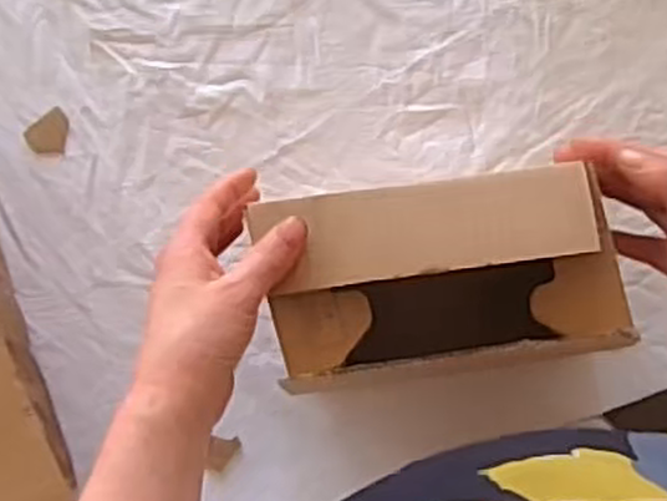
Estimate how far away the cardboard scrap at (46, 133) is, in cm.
67.4
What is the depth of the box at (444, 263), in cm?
57.1
